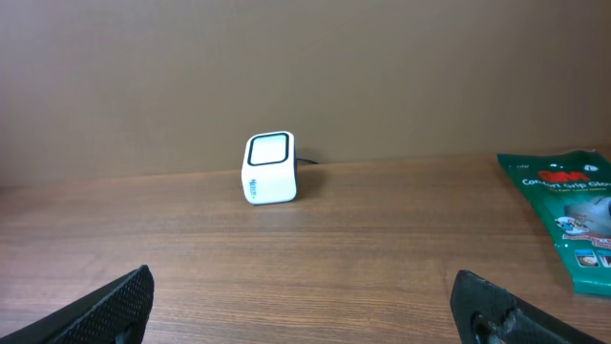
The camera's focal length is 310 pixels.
The packet lies roughly forty-three centimetres from the fingertips.
For the fingertips to be even with the scanner, the arm must advance thirty-nine centimetres.
Taken left-right from the claw, the scanner is located six centimetres left.
